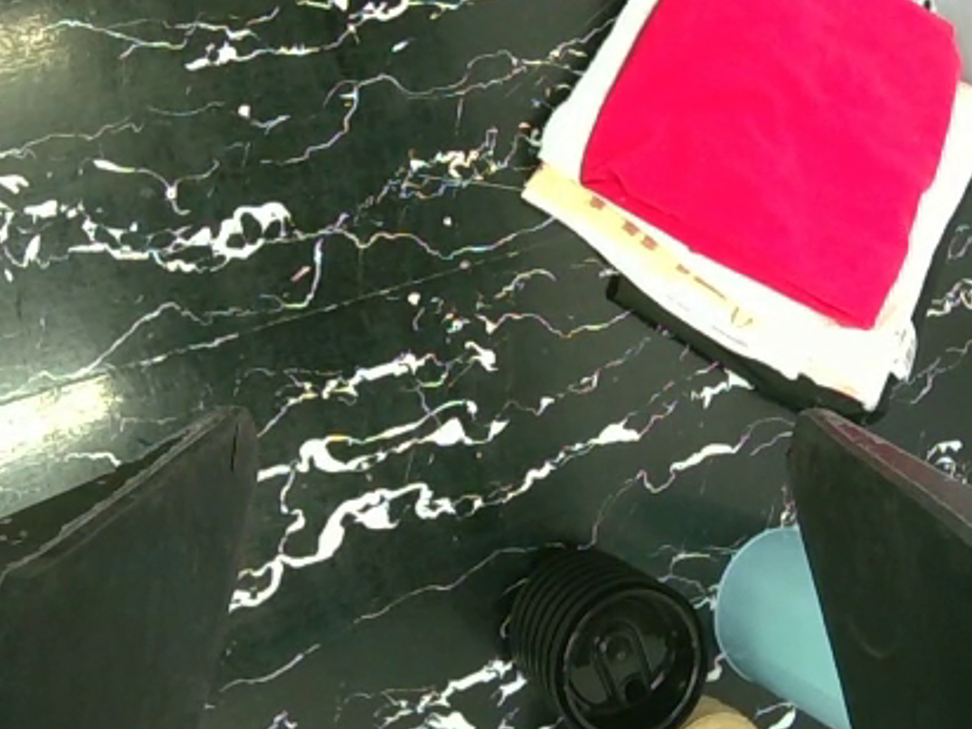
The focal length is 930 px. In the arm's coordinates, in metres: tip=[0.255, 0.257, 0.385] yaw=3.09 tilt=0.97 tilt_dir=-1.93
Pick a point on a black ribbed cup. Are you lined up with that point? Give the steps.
Black ribbed cup: at (607, 640)
Where the gripper would land if lowered straight down: (242, 364)
Error right in the picture ≈ 0.181 m
Error up in the picture ≈ -0.149 m
Picture right, in the arm's axes = (cos(yaw), sin(yaw)) = (cos(3.09), sin(3.09)) = (-0.999, 0.052)
Picture up, in the arm's axes = (-sin(yaw), cos(yaw)) = (-0.052, -0.999)
Move = error right · picture right + error up · picture up = 0.181 · (-0.999, 0.052) + (-0.149) · (-0.052, -0.999) = (-0.173, 0.158) m
Goal = tip + move = (0.255, 0.257) + (-0.173, 0.158) = (0.082, 0.415) m
Length of the move = √((-0.173)² + 0.158²) = 0.234 m
Lined up (within 0.02 m)? 0.234 ≥ 0.02, so no
